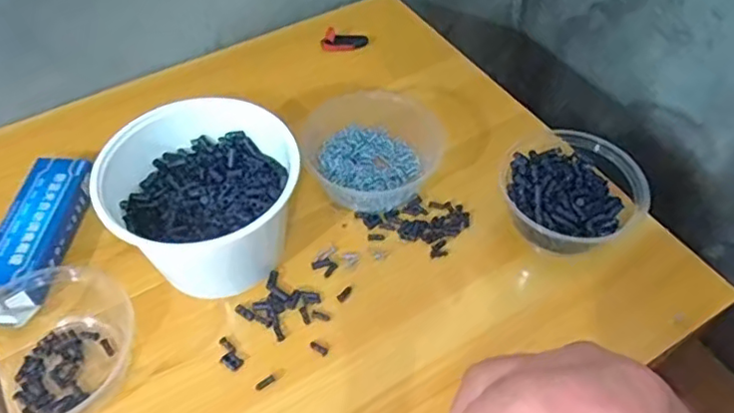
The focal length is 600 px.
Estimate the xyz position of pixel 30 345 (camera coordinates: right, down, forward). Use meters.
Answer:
(-0.289, 0.119, 0.518)

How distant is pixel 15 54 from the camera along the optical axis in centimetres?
65.1

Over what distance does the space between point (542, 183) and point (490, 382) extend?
1.155 ft

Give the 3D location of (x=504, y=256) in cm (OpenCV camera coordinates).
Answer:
(13.0, 4.8, 57.3)

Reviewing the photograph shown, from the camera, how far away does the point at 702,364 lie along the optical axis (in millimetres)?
1018

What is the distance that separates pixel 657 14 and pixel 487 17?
254 mm

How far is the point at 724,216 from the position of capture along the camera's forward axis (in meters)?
0.890

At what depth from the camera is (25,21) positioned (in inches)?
24.98

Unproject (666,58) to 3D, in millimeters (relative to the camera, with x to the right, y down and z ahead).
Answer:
(420, -208, 847)

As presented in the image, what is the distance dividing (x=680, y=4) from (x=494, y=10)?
283 mm

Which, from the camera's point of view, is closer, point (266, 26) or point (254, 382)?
point (254, 382)

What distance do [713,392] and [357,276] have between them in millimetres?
767

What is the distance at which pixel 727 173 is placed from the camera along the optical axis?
855 millimetres

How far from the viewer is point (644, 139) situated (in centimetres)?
94.4

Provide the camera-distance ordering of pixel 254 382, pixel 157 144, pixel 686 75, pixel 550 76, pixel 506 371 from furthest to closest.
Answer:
1. pixel 550 76
2. pixel 686 75
3. pixel 157 144
4. pixel 254 382
5. pixel 506 371

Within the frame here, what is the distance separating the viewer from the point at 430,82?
0.739 m

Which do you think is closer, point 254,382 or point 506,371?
point 506,371

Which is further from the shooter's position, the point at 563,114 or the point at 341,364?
the point at 563,114

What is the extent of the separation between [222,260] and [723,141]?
2.311 feet

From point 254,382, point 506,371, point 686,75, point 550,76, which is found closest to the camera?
point 506,371

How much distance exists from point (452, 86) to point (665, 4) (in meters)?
0.326

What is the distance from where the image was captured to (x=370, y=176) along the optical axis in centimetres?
61.8

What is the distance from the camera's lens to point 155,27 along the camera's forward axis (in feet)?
2.284
